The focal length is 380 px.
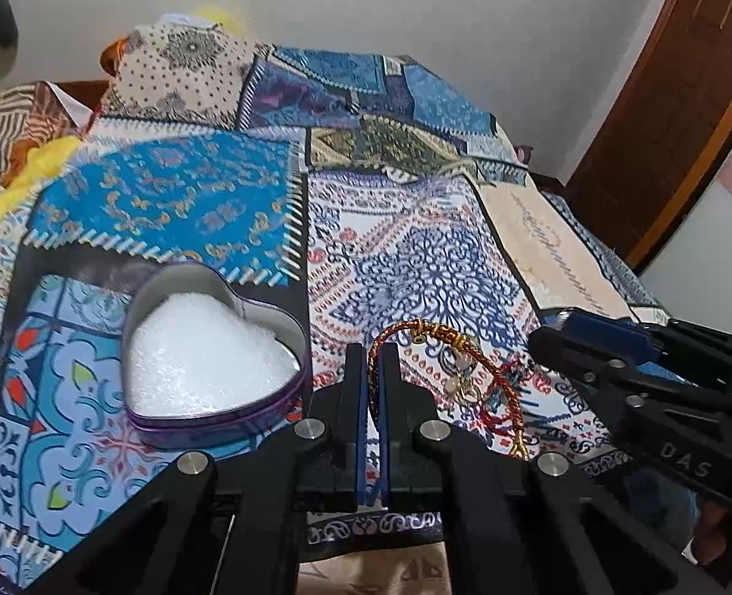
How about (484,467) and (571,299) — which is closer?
(484,467)

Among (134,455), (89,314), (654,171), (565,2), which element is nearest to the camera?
(134,455)

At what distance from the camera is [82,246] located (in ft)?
0.652

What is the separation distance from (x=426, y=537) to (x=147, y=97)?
1.948 feet

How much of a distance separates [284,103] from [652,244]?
123.5 cm

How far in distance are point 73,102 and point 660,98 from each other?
7.772ft

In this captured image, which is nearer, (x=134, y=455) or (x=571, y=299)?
(x=134, y=455)

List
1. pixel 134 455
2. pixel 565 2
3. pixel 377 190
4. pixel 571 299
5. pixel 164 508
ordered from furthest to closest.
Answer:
pixel 565 2 → pixel 377 190 → pixel 571 299 → pixel 134 455 → pixel 164 508

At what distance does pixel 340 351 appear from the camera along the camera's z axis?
0.739ft

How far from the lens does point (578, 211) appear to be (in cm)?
195.3

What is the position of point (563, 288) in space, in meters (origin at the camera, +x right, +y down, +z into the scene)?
(0.172, -0.005, 0.297)

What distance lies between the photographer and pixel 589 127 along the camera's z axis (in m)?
1.817

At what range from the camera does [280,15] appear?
107.8cm

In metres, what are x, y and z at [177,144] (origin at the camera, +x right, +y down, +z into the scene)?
(-0.187, -0.146, 0.316)

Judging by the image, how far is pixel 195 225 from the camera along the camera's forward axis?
10.32 inches

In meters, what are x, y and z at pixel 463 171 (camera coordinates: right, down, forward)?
(0.106, -0.136, 0.384)

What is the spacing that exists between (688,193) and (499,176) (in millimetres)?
858

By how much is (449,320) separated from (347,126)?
0.358 metres

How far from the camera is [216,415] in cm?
15.3

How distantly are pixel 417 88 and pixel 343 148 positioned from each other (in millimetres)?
401

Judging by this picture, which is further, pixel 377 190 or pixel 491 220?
pixel 377 190

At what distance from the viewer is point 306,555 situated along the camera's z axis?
11.7 centimetres

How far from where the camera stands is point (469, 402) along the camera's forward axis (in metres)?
0.186
